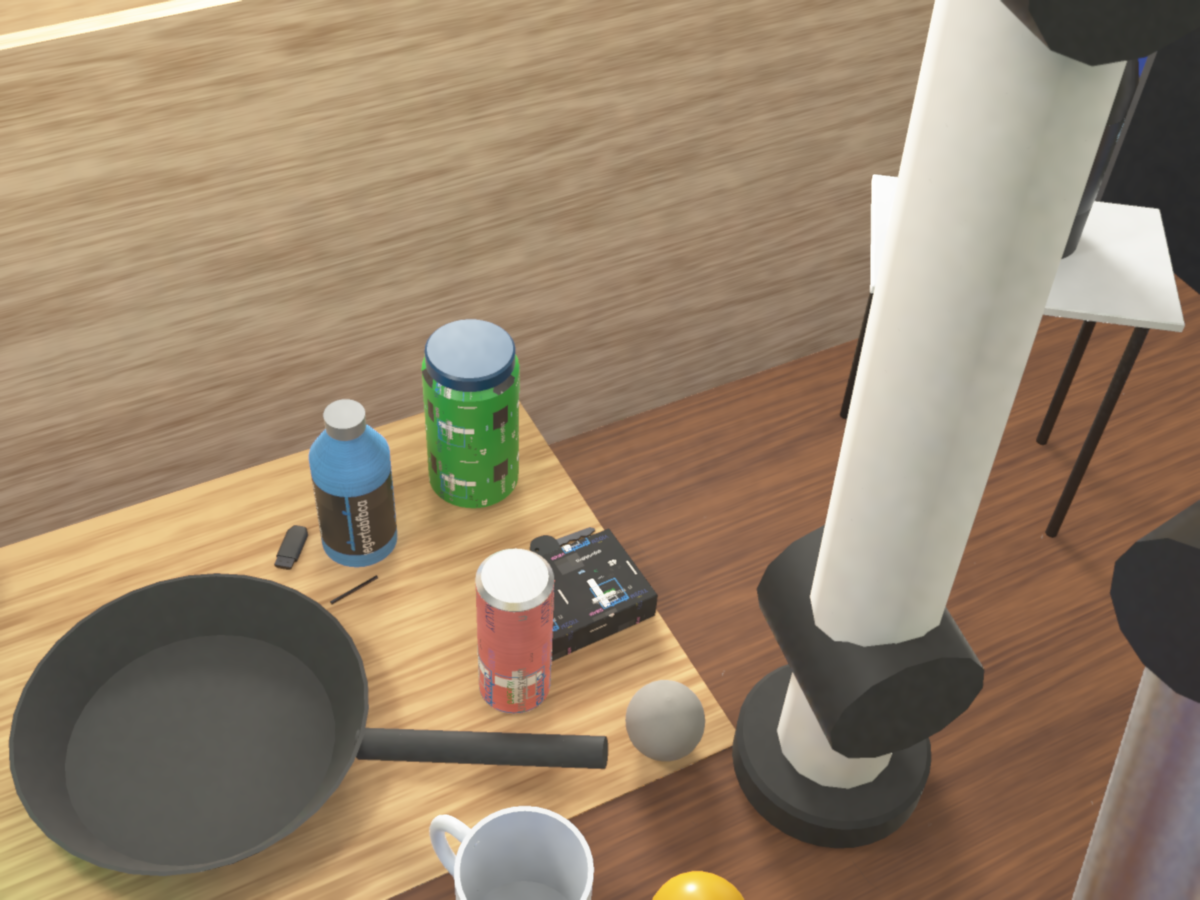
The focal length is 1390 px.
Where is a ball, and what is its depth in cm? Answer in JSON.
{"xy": [665, 720], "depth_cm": 96.0}
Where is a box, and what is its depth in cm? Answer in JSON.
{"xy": [596, 592], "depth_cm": 106.3}
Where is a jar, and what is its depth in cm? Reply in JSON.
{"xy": [471, 413], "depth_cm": 106.2}
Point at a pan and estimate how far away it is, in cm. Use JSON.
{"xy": [214, 726], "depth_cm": 99.6}
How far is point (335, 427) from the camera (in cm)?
101.0
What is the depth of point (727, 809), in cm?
97.6
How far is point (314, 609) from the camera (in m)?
1.023
